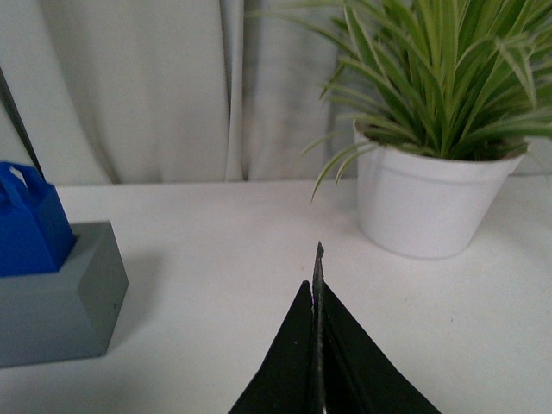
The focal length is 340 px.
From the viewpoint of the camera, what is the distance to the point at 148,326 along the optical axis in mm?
317

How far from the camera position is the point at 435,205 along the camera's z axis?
34.8 cm

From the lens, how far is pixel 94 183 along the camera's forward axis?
554 millimetres

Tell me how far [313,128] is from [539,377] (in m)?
0.39

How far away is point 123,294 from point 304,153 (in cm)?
33.2

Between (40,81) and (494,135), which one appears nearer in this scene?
(494,135)

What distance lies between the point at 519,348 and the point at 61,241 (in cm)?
39.7

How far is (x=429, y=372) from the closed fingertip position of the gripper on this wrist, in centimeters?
23.8

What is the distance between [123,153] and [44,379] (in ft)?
1.14

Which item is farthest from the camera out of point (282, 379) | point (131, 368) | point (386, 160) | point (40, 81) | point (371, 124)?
point (40, 81)

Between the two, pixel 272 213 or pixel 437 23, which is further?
pixel 272 213

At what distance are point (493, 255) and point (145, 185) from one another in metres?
0.51

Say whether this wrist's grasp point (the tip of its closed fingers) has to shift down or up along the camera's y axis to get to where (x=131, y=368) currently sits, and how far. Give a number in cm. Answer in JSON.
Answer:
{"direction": "down", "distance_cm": 10.7}

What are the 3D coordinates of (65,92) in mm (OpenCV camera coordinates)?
(-280, -157, 451)

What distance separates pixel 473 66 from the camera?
28.6 cm

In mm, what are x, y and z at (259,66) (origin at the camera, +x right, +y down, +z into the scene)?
(-23, -194, 461)

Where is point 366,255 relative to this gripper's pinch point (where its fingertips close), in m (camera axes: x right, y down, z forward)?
(0.100, 0.031, 0.308)

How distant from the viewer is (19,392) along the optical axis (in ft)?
0.85

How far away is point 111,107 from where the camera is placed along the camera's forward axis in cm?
48.3

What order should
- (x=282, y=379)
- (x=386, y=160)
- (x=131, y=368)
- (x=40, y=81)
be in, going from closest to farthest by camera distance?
(x=282, y=379) < (x=131, y=368) < (x=386, y=160) < (x=40, y=81)

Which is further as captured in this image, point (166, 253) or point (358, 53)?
point (166, 253)

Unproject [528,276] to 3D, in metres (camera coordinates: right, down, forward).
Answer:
(0.280, 0.073, 0.378)

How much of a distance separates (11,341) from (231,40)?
1.266 feet

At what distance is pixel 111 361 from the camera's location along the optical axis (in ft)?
0.93

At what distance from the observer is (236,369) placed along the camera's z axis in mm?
280

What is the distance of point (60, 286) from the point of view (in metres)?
0.25

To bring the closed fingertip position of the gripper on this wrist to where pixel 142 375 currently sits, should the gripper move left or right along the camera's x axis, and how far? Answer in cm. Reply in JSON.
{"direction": "left", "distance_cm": 11.5}
